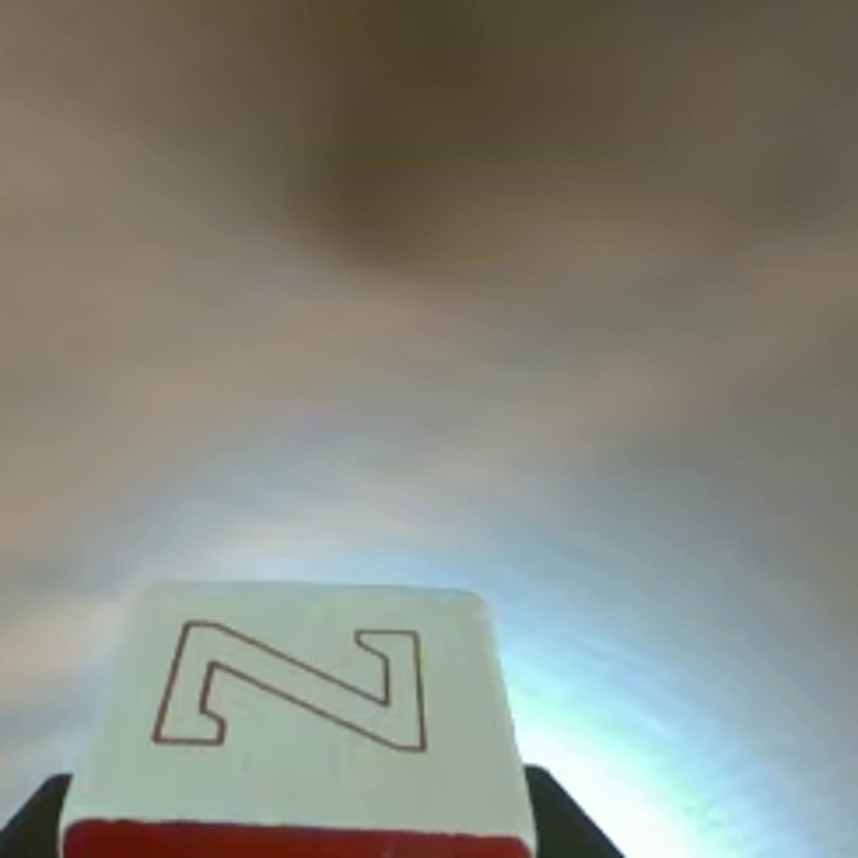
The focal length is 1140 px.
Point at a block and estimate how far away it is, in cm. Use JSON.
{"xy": [299, 828], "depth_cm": 7.4}
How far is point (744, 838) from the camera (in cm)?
16.9
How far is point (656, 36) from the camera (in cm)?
14.4
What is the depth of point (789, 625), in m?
0.160
